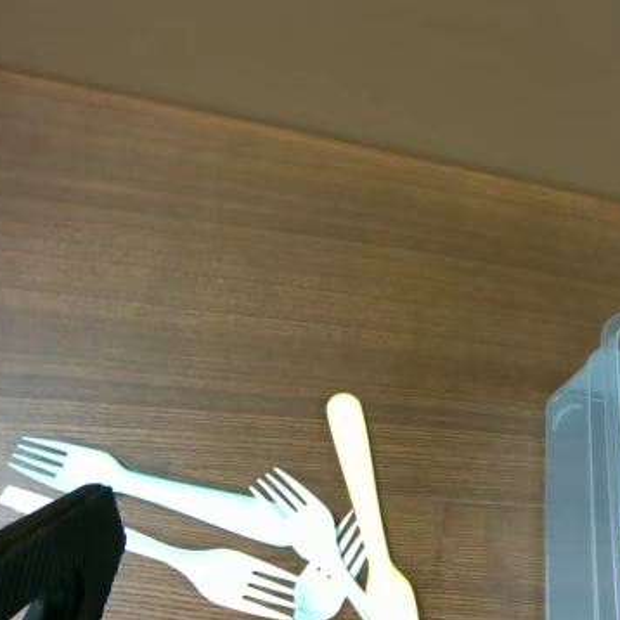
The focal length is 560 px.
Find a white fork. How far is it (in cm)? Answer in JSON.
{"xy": [71, 466], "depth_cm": 30.6}
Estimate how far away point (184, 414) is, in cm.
33.8
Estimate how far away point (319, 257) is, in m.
0.41
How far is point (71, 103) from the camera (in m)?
0.44
